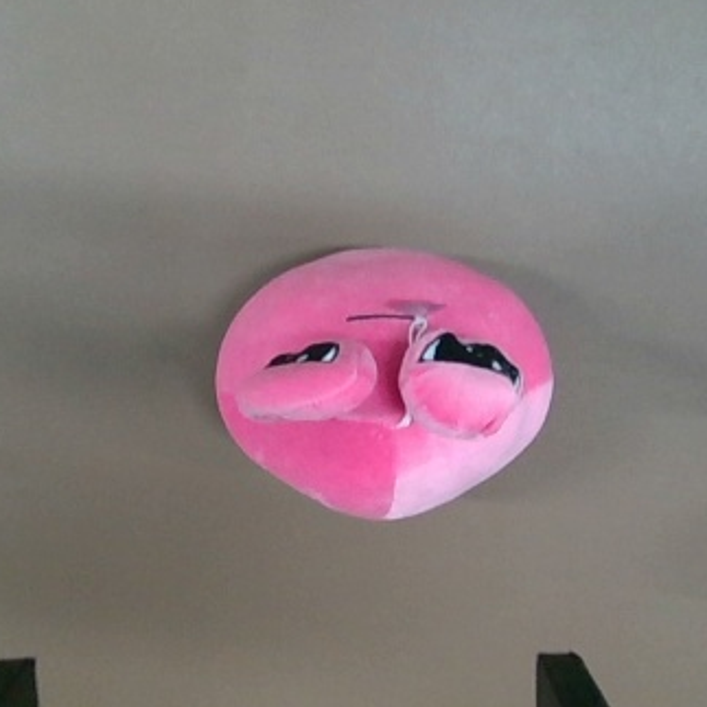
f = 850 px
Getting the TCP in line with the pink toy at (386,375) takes 1.3 inches to the right and 1.0 inches up.
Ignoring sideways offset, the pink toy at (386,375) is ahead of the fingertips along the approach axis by 9.5 inches.
